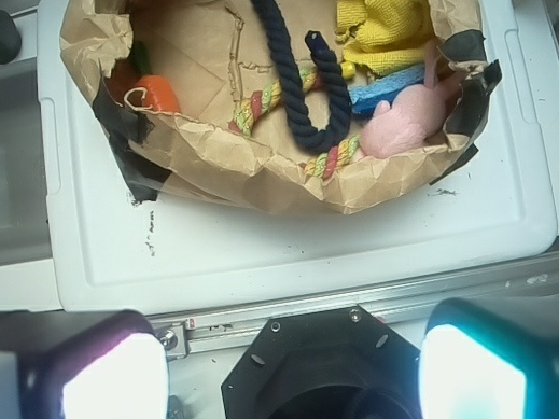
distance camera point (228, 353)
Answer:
294 mm
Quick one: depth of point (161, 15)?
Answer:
297 mm
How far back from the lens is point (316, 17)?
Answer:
302 mm
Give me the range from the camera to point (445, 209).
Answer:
297 mm
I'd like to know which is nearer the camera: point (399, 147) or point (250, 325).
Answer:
point (399, 147)
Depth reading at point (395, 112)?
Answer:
256 mm
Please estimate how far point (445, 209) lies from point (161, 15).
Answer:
295 mm
